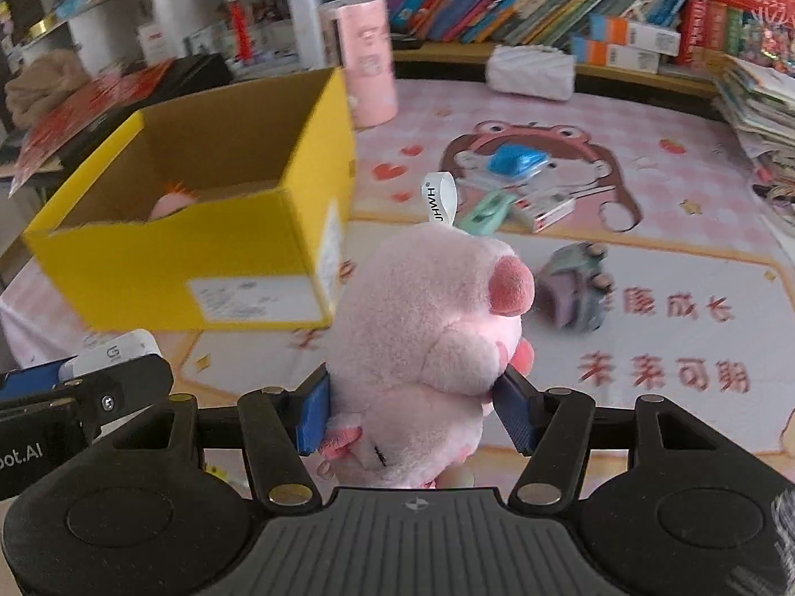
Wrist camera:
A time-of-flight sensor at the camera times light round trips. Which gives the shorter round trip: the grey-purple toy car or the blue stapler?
The grey-purple toy car.

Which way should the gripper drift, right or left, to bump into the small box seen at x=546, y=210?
Right.

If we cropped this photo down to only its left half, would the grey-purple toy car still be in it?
No.

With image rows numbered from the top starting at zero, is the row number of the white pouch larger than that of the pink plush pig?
No.

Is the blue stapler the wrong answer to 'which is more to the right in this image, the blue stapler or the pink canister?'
No.

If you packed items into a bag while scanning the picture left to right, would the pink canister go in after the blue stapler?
No.

